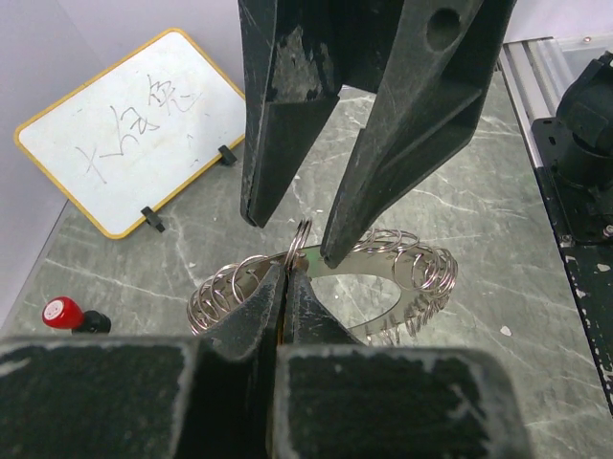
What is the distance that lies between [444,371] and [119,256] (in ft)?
1.914

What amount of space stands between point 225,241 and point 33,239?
328mm

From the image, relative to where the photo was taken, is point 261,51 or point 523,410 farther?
point 523,410

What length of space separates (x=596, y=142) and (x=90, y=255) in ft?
2.126

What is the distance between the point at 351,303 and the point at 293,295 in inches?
13.20

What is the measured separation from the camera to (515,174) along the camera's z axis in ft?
1.584

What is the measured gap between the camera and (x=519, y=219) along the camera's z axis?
1.467 ft

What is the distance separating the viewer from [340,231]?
12.3 centimetres

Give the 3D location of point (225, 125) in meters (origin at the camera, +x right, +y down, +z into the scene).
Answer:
(-0.126, -0.167, 0.588)

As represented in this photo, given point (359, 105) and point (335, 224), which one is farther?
point (359, 105)

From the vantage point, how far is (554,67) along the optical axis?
1.877 feet

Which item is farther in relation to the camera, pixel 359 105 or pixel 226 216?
pixel 359 105

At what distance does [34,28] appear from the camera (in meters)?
0.587

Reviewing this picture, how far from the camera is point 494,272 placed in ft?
1.373

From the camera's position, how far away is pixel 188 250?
523 millimetres

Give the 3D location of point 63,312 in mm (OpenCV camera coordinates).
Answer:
(-273, 91, 419)

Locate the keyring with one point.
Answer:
[414,277]

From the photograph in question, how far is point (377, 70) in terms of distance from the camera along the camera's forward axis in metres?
0.152
